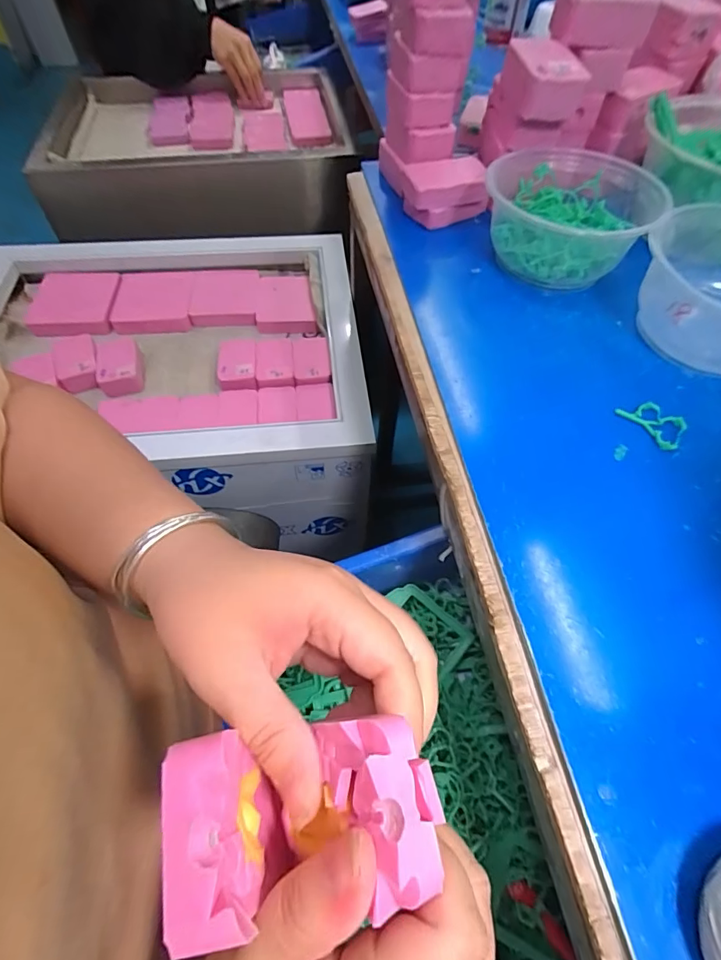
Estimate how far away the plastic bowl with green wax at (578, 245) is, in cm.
36.8
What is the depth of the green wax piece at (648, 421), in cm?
28.9
